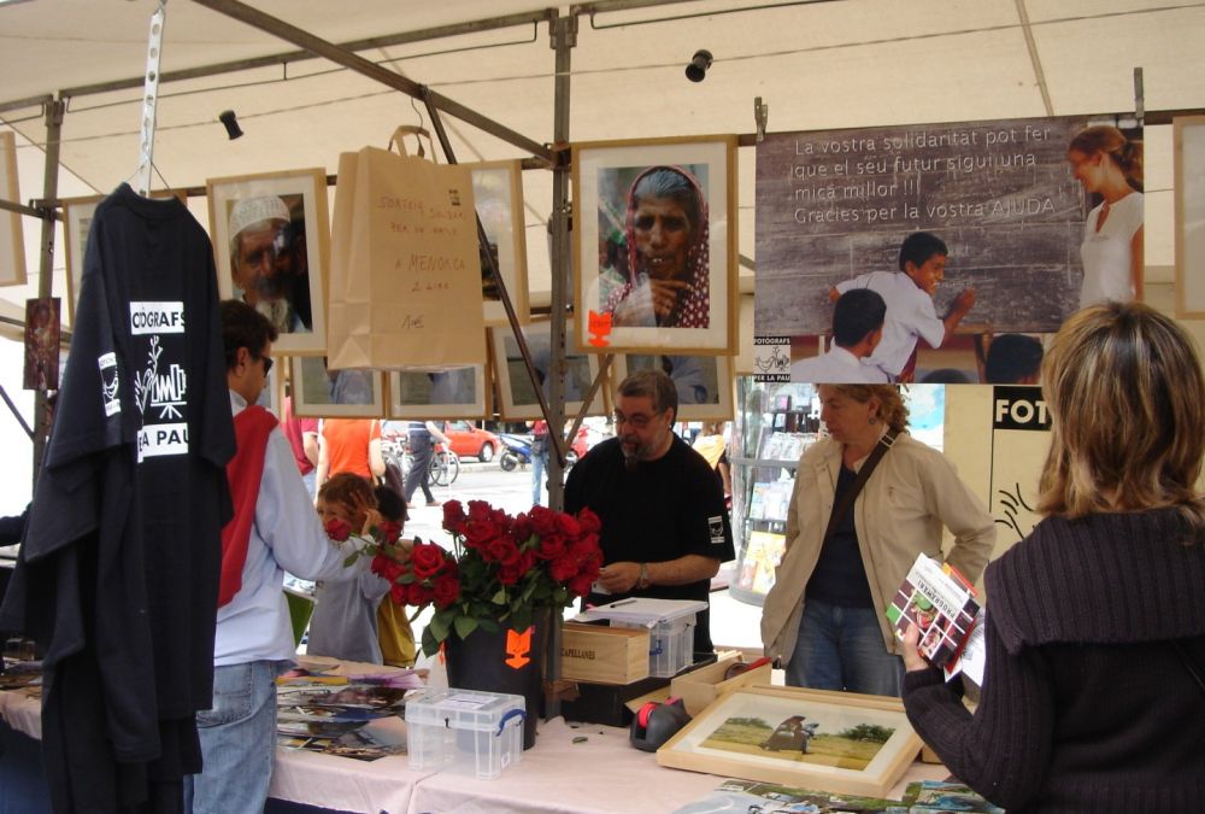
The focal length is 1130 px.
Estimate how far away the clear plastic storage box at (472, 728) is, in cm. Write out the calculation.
Opposite edges: (406, 733), (524, 733)
Actual size ≈ 24.3 cm
Size in the image = 524 - 406 = 118 px
Depth = focal length × actual size / size in the image = 1130 × 24.3 / 118 = 232.7 cm
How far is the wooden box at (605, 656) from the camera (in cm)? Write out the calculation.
Opposite edges: (561, 652), (649, 652)
Actual size ≈ 21.4 cm
Size in the image = 649 - 561 = 88 px
Depth = focal length × actual size / size in the image = 1130 × 21.4 / 88 = 274.8 cm
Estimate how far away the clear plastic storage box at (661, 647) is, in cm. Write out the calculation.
Opposite edges: (610, 622), (695, 622)
Actual size ≈ 21.4 cm
Size in the image = 695 - 610 = 85 px
Depth = focal length × actual size / size in the image = 1130 × 21.4 / 85 = 284.5 cm
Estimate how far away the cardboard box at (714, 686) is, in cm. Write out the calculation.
Opposite edges: (678, 698), (769, 660)
Actual size ≈ 22.8 cm
Size in the image = √((769 - 678)² + (698 - 660)²) = 99 px
Depth = focal length × actual size / size in the image = 1130 × 22.8 / 99 = 260.2 cm
